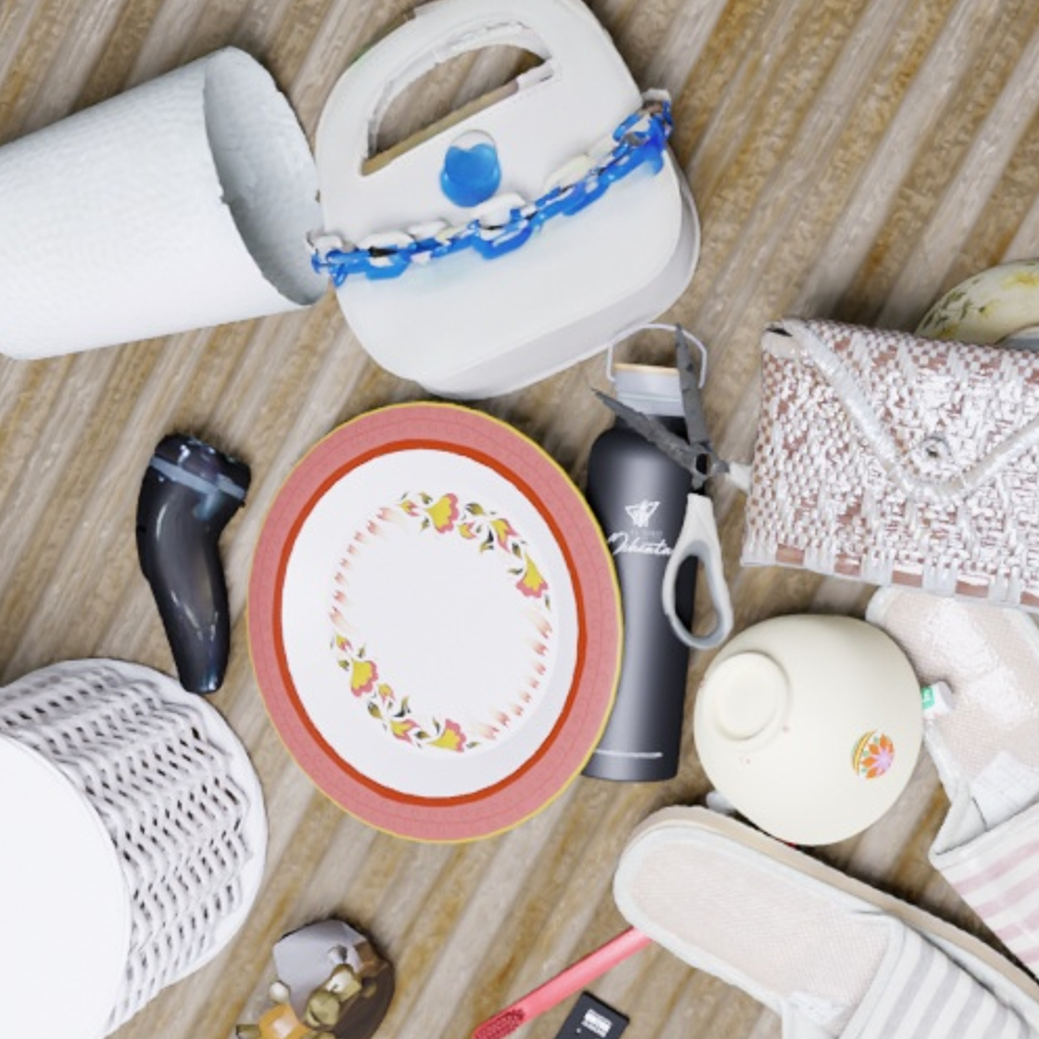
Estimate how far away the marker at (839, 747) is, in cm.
98.4
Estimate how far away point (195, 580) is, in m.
1.004
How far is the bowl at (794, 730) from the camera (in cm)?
94.9
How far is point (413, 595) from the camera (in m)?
0.992
